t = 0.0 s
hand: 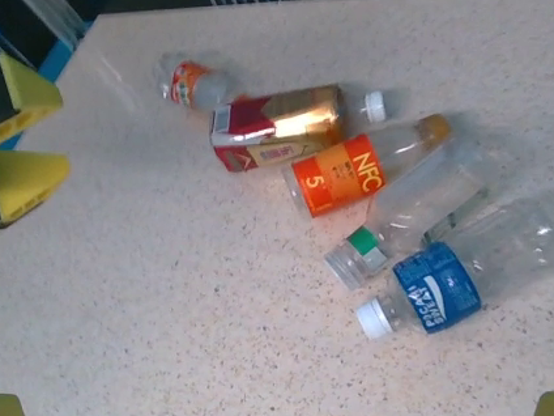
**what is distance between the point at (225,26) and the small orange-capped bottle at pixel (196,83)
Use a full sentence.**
The distance separating the point at (225,26) and the small orange-capped bottle at pixel (196,83) is roughly 6.7 in.

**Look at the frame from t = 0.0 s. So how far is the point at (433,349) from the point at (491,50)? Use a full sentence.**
From the point at (433,349) to the point at (491,50) it is 12.9 in.

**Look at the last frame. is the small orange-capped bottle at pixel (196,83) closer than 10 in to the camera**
nope

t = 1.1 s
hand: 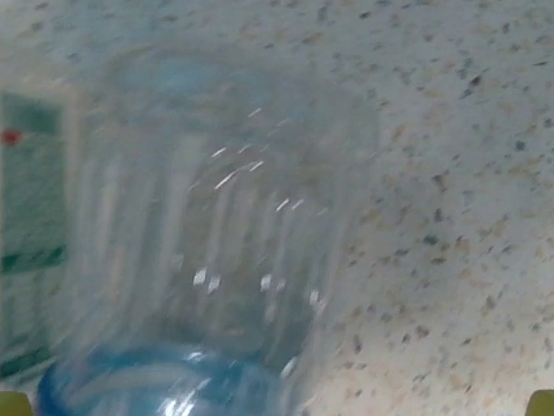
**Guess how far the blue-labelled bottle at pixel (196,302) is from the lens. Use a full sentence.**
The depth of the blue-labelled bottle at pixel (196,302) is 6.0 in.

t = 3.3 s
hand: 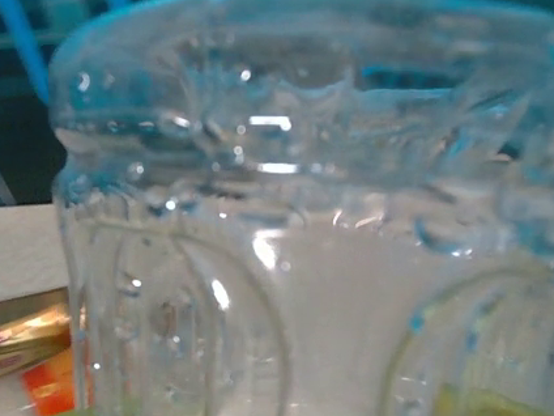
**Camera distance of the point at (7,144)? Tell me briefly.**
The point at (7,144) sits 25.6 in from the camera.

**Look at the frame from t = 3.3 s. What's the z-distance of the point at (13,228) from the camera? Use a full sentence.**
Measured from the camera, the point at (13,228) is 26.7 in away.

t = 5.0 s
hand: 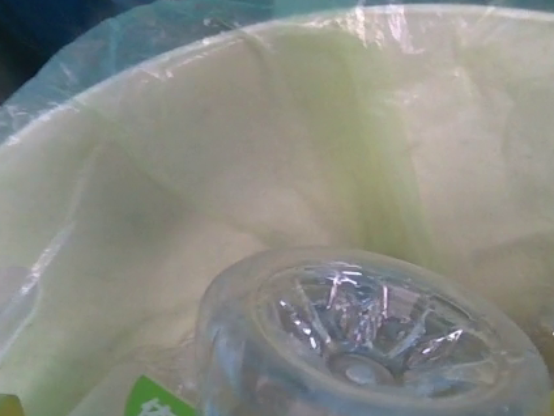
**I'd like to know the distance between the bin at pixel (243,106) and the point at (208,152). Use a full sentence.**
Measured in 3D, the distance from the bin at pixel (243,106) to the point at (208,152) is 0.8 in.

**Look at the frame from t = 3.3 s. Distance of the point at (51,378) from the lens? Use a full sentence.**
From the lens, the point at (51,378) is about 17.2 in away.

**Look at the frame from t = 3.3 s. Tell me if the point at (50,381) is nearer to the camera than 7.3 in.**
nope

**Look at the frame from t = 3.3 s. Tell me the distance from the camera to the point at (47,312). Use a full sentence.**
The point at (47,312) lies at roughly 19.2 in from the camera.

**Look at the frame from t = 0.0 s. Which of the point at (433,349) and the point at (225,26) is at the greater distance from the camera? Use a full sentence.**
As for the point at (433,349) and the point at (225,26), the farther away is the point at (225,26).

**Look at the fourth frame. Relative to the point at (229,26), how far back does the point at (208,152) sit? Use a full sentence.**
Subtracting the depth of the point at (229,26) from that of the point at (208,152) gives 1.0 in.

